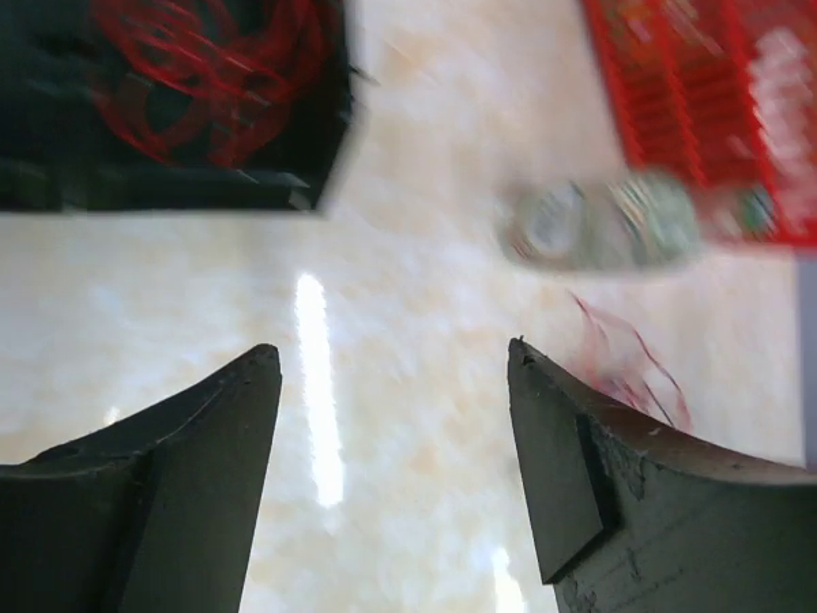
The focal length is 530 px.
Input: Left or right: which way must the jaws travel to line up with the red basket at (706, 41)?
A. right
B. left
Output: A
Input: How far forward is the red basket, measured from the fingertips along where the gripper points?
A. 14 centimetres
B. 29 centimetres
C. 59 centimetres
Output: B
